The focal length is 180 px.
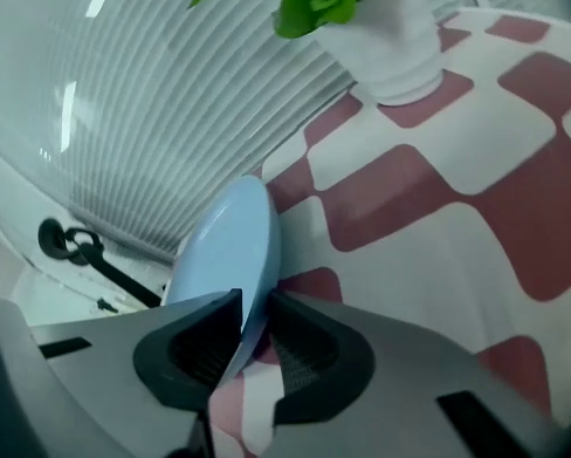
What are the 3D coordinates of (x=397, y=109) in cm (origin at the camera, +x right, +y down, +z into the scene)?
(11.0, -10.6, 13.3)

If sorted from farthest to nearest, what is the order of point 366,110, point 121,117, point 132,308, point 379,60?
point 132,308
point 121,117
point 366,110
point 379,60

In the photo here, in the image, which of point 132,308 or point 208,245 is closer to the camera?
point 208,245

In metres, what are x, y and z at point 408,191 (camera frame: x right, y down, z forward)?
(0.082, -0.022, 0.105)

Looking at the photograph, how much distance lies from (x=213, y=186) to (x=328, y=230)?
0.320m

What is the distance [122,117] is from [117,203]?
0.291 meters

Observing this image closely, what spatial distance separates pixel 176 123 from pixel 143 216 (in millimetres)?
340

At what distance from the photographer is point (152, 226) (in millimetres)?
474

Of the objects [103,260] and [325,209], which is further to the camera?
[103,260]

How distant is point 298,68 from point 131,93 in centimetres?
29.7

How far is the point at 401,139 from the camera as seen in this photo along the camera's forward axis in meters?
0.121

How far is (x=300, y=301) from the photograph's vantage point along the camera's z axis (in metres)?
0.095

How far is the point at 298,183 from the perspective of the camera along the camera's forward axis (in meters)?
0.195

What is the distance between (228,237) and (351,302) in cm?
17.1

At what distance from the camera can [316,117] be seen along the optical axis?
23.4cm

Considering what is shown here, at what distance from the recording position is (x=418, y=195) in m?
0.100

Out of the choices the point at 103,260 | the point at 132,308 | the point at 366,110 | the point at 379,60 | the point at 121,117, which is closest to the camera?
the point at 379,60

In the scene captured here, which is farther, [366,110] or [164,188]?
[164,188]

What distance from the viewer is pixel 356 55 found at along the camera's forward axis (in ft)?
0.322

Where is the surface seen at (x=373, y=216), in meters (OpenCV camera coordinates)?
(0.061, -0.008, 0.118)

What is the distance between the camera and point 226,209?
0.820ft

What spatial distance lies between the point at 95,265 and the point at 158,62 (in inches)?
18.10

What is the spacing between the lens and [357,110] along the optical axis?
17.3cm
